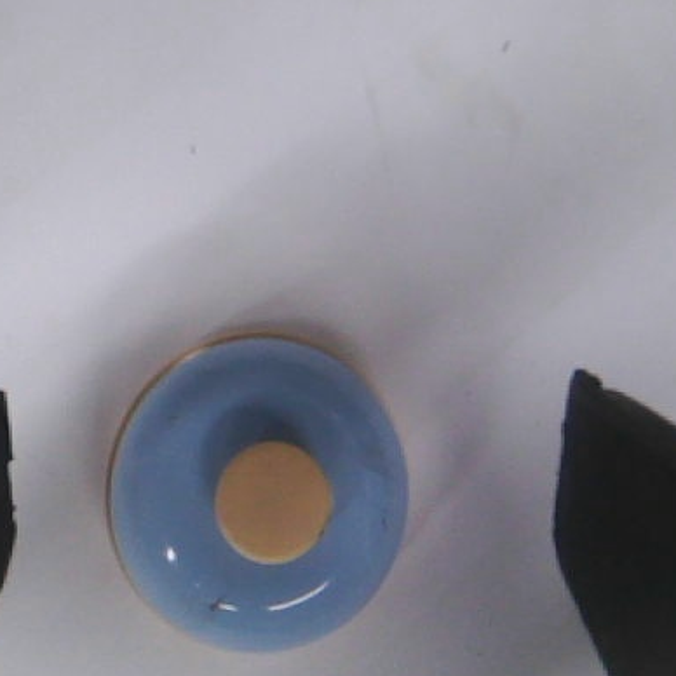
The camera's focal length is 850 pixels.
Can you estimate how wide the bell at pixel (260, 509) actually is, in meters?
0.057 m.
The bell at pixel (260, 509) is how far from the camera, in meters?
0.150 m.
